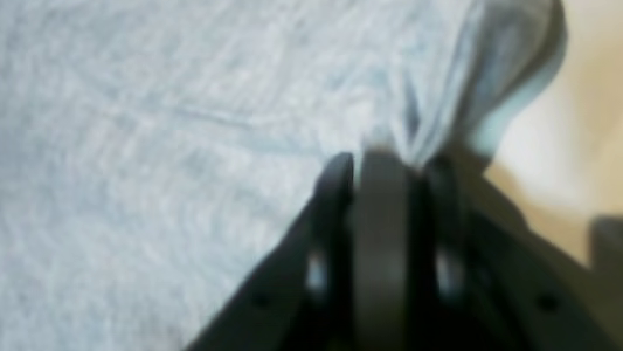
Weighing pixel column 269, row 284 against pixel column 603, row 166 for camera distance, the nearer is pixel column 269, row 284.
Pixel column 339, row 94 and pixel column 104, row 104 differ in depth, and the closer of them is pixel column 339, row 94.
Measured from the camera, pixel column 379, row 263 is 88 mm away.
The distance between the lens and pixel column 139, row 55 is 152 mm.
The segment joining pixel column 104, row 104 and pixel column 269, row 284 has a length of 84 mm.
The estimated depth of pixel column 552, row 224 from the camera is 114 mm.
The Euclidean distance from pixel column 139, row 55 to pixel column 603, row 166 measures 102 mm.
